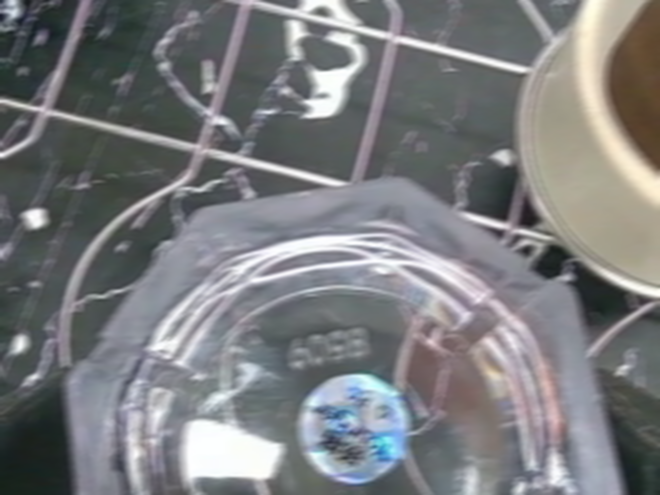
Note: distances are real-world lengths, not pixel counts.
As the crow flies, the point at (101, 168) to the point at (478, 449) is 17.7 centimeters.
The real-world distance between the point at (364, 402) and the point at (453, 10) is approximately 18.7 centimeters.
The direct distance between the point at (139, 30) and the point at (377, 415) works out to 19.0 centimeters.
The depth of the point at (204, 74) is 26.6 centimeters.
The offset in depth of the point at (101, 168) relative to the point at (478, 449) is 14.7 centimeters.
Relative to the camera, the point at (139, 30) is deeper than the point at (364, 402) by 15.7 centimeters.
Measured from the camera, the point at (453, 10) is 27.2 centimeters away.
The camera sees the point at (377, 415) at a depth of 11.3 centimeters.
